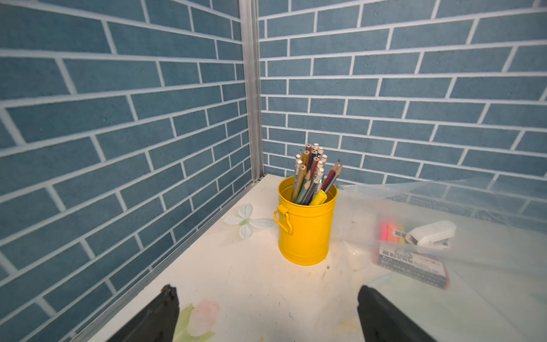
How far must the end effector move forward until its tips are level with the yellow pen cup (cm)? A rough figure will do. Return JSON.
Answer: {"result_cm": 16}
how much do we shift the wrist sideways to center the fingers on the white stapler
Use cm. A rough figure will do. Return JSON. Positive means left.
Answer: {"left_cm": -31}
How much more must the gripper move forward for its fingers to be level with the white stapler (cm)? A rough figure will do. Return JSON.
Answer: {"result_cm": 22}
